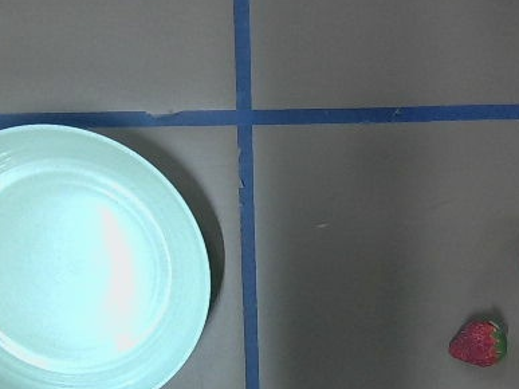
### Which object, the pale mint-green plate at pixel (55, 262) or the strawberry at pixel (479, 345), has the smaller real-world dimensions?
the strawberry

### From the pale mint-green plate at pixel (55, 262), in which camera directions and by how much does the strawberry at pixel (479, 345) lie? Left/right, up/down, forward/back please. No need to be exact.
right 29 cm / down 6 cm / forward 0 cm

